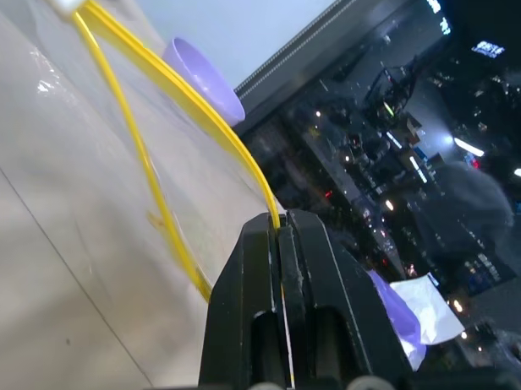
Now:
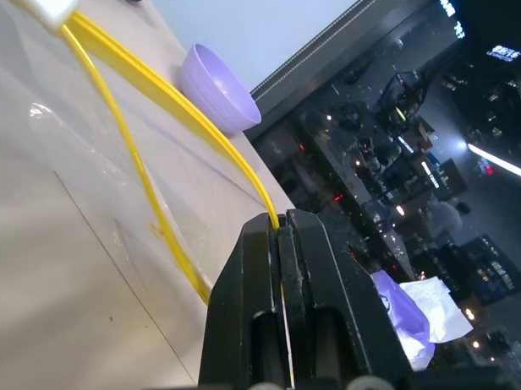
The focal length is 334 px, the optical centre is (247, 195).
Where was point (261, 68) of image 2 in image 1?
[247, 64]
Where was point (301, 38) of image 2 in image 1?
[287, 33]
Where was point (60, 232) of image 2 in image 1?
[20, 241]
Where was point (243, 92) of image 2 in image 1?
[226, 89]
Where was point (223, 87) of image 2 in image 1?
[206, 83]
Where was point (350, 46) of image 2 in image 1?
[336, 40]
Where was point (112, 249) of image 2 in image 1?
[81, 257]
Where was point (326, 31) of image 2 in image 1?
[311, 26]
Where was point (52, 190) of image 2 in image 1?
[12, 195]
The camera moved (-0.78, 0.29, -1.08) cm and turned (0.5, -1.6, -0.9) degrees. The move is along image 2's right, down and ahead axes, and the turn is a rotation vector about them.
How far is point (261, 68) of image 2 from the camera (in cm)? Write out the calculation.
Match in image 1: (247, 64)
Lens distortion: small
Corrected for the turn = (247, 64) rotated by (-0.5, 1.6, 0.9) degrees = (258, 67)
Shift in x = 258 - 261 = -3 px, too small to triangulate
Depth ~ 73.4 cm
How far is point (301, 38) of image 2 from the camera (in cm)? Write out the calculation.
Match in image 1: (287, 33)
Lens distortion: small
Corrected for the turn = (287, 33) rotated by (-0.5, 1.6, 0.9) degrees = (299, 37)
Shift in x = 299 - 301 = -2 px, too small to triangulate
Depth ~ 69.6 cm
